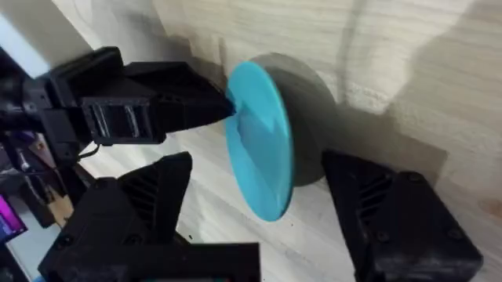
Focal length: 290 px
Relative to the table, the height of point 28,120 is 12.0 centimeters.
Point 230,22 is 0.0 centimeters above the table.
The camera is 16.4 centimeters above the table.
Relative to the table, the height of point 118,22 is 0.0 centimeters.
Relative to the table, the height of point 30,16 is 9.5 centimeters.
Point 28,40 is 10.4 centimeters above the table.
